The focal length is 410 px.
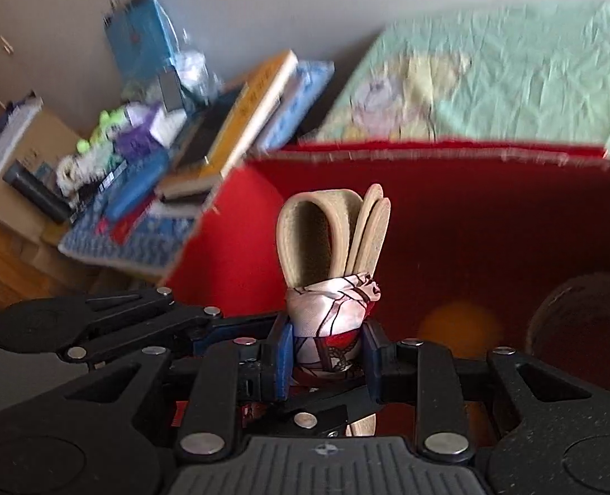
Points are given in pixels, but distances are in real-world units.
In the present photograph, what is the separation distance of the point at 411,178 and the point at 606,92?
23.7 centimetres

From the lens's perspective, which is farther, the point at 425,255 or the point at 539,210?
the point at 425,255

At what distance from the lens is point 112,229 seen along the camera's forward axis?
60.5cm

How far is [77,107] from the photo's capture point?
1.12 meters

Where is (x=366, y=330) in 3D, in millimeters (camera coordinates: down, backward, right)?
(24, -116, 17)

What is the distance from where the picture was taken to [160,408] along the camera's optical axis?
0.08m

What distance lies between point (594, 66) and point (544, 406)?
37.4 cm

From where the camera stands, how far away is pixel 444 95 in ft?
1.22

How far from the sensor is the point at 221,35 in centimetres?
64.7

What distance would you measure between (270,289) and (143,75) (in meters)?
0.61

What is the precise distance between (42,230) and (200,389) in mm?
1049

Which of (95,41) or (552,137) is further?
(95,41)

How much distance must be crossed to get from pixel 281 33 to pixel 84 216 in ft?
1.62

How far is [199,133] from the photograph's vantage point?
0.55 m

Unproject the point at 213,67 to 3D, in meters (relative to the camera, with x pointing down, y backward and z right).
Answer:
(-0.338, -0.719, -0.177)

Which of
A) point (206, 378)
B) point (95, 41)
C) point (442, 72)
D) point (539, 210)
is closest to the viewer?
point (206, 378)

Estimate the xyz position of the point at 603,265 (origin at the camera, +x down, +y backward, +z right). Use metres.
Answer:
(0.012, -0.173, 0.152)

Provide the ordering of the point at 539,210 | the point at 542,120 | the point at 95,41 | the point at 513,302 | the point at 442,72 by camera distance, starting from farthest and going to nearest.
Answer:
the point at 95,41 → the point at 442,72 → the point at 542,120 → the point at 513,302 → the point at 539,210

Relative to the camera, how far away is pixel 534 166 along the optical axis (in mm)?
149

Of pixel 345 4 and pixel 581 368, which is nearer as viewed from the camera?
pixel 581 368

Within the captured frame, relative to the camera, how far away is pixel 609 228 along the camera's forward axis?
0.491ft

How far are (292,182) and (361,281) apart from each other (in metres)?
0.15

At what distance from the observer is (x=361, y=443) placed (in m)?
0.06
